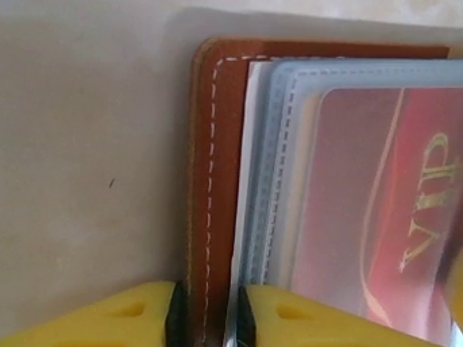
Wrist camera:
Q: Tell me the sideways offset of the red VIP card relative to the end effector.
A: Right by 1.4 in
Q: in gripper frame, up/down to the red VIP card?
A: Up by 0.7 in
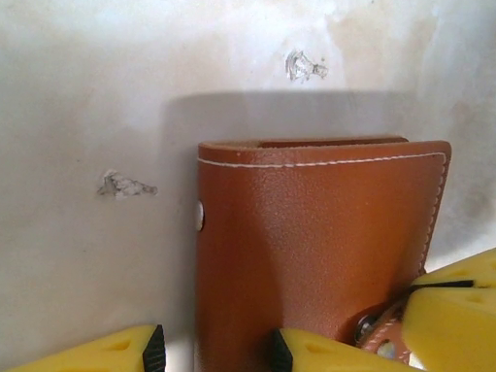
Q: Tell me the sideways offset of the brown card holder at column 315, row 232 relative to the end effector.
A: Right by 0.9 in
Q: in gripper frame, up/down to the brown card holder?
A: Up by 1.1 in
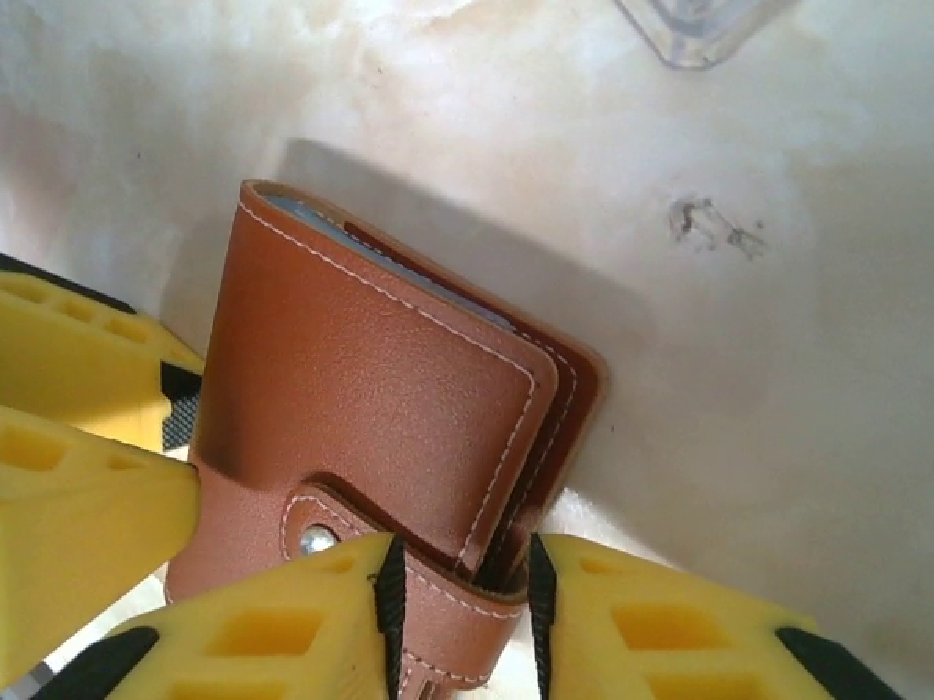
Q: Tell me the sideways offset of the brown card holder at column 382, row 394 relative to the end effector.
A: Left by 0.6 in
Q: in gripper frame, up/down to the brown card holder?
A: Up by 0.7 in
